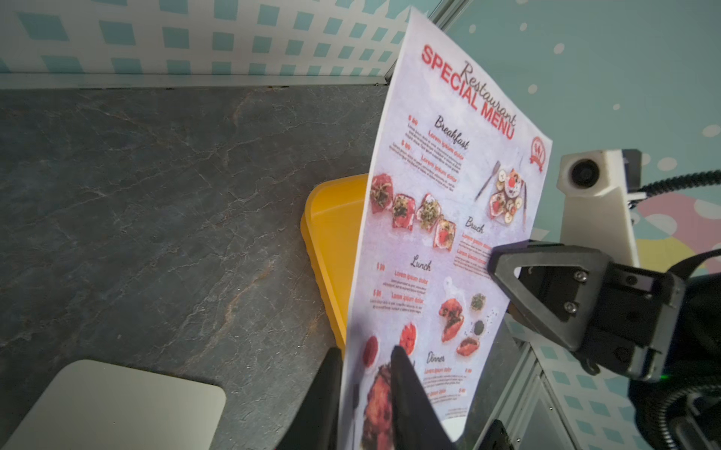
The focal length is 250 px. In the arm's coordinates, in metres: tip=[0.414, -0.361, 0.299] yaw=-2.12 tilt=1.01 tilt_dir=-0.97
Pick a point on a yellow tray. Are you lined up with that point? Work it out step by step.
Yellow tray: pixel (334, 205)
Where the gripper would land if lowered vertically: (363, 360)
Error right in the image ~ 0.111 m (measured in the arm's xy plane; from this camera angle, the point appears left of the landing spot)
Error up in the image ~ 0.200 m
Image right, in the arm's axes = (cos(yaw), sin(yaw)) = (cos(-2.12), sin(-2.12)) = (-0.522, -0.853)
Image up, in the arm's axes = (-sin(yaw), cos(yaw)) = (0.853, -0.522)
Move = error right * image right + error up * image up = 0.111 * (-0.522, -0.853) + 0.200 * (0.853, -0.522) = (0.113, -0.199) m
Goal = tip + move = (0.414, -0.361) + (0.113, -0.199) = (0.527, -0.560) m
Length of the move = sqrt(0.113**2 + (-0.199)**2) = 0.229 m
Lined up (within 0.02 m)? 0.229 >= 0.02, so no
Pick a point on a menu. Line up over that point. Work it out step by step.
Menu: pixel (459, 167)
Where the gripper would land if lowered vertically: (363, 360)
Error right in the image ~ 0.041 m
Error up in the image ~ 0.081 m
Image right, in the arm's axes = (cos(yaw), sin(yaw)) = (cos(-2.12), sin(-2.12)) = (-0.522, -0.853)
Image up, in the arm's axes = (-sin(yaw), cos(yaw)) = (0.853, -0.522)
Move = error right * image right + error up * image up = 0.041 * (-0.522, -0.853) + 0.081 * (0.853, -0.522) = (0.048, -0.077) m
Goal = tip + move = (0.414, -0.361) + (0.048, -0.077) = (0.462, -0.438) m
Length of the move = sqrt(0.048**2 + (-0.077)**2) = 0.091 m
Lined up to begin with (within 0.02 m)? 0.091 >= 0.02, so no
